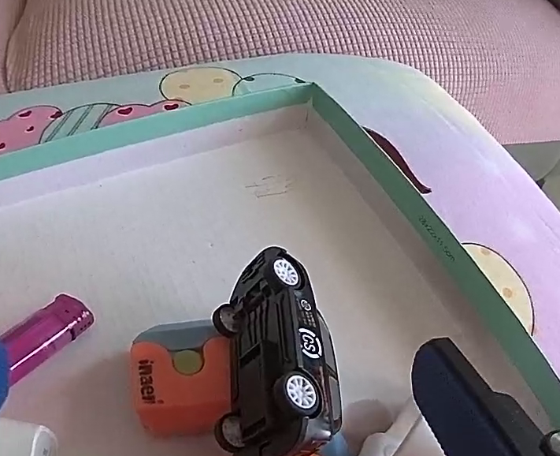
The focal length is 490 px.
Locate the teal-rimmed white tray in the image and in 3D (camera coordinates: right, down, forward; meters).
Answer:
(72, 153), at (-0.102, -0.036, 0.222)

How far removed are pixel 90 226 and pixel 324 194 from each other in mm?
119

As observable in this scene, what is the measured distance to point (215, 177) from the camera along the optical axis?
0.25 meters

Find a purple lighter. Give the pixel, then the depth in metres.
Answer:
(49, 334), 0.164 metres

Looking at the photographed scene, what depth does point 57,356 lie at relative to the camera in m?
0.18

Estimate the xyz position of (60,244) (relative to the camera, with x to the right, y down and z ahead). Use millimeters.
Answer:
(-102, 9, 210)

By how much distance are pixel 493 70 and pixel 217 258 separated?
44.4 cm

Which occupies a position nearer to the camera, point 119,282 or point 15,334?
point 15,334

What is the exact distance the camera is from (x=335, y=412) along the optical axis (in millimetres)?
129

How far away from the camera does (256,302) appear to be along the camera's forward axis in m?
0.16

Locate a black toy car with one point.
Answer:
(281, 358)

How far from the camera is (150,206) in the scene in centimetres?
23.2

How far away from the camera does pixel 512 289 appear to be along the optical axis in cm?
22.3

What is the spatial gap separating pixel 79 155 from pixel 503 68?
0.49 meters

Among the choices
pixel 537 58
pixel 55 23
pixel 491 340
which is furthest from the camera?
pixel 537 58

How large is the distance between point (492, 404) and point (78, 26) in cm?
43.3

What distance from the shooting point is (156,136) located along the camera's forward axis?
240mm

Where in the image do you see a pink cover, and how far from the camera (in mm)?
(277,11), 426 mm

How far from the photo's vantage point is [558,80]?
22.30 inches

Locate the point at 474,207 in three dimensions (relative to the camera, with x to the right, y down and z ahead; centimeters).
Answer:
(11.0, -1.0, 25.8)

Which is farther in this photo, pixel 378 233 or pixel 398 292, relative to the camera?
pixel 378 233
